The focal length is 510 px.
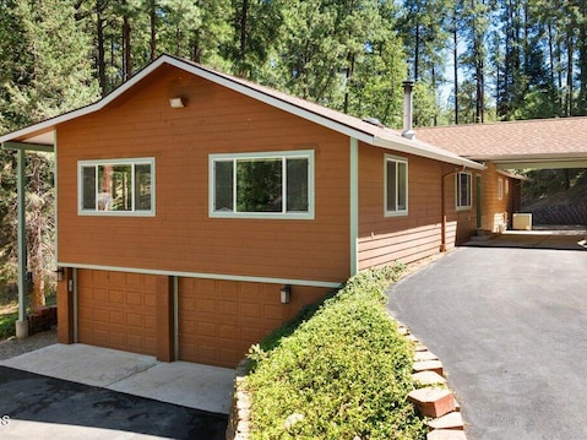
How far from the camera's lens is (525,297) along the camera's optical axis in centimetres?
764

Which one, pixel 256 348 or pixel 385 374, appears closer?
pixel 385 374

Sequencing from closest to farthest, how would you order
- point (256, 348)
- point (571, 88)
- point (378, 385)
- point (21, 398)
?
point (378, 385) → point (256, 348) → point (21, 398) → point (571, 88)

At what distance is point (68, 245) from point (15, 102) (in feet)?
24.3

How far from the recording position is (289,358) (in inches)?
230

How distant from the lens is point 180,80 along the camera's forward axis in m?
9.61

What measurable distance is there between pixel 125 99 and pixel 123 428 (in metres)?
6.23

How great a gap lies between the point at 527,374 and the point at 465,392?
73cm

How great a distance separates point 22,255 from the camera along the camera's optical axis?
11662mm

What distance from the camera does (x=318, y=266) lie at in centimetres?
832

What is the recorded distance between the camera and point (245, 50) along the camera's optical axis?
2287 centimetres

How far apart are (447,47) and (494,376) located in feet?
120

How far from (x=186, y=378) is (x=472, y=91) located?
122 ft

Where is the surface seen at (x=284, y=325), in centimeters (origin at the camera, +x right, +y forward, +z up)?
(-13, 803, -167)

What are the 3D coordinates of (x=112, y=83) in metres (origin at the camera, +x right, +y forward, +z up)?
(-9.27, 26.03, 6.96)

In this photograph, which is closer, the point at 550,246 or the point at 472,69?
the point at 550,246

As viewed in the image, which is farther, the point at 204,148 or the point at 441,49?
the point at 441,49

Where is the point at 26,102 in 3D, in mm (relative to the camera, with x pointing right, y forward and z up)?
(-8317, 15884, 3664)

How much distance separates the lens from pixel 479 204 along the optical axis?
1665 centimetres

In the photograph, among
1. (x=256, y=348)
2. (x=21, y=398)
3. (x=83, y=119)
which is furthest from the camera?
(x=83, y=119)

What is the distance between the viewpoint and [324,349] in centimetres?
554

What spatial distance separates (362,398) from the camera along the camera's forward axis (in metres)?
4.46

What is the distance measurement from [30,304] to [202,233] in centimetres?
1451
